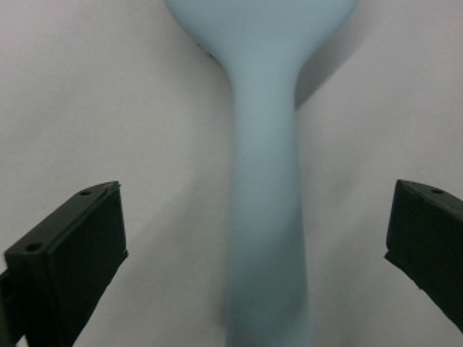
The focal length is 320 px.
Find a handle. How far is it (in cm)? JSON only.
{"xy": [268, 321], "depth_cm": 9.0}
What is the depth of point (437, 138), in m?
0.136
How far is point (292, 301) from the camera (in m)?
0.091
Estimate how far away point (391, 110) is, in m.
0.137
